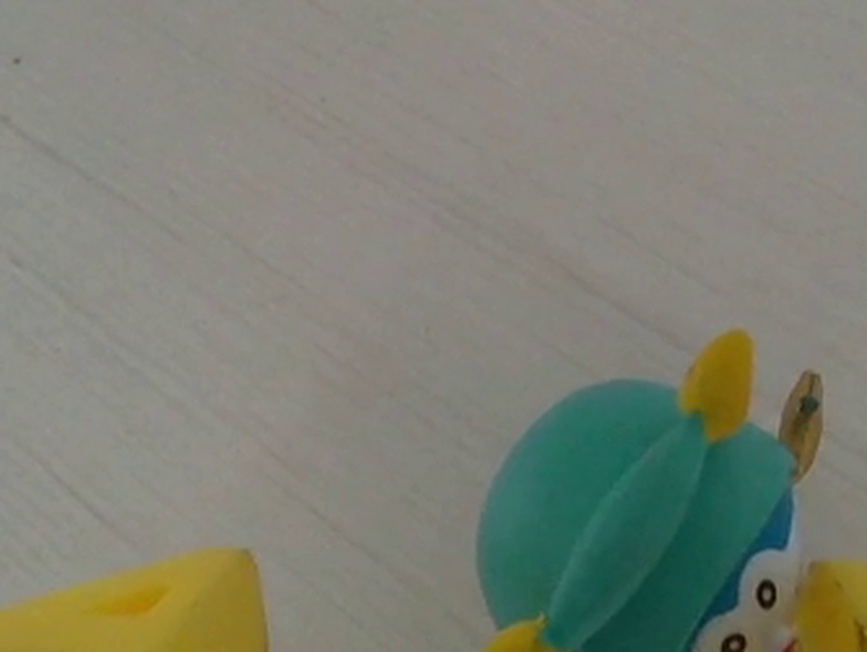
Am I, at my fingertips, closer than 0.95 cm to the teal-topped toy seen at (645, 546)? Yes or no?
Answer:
no
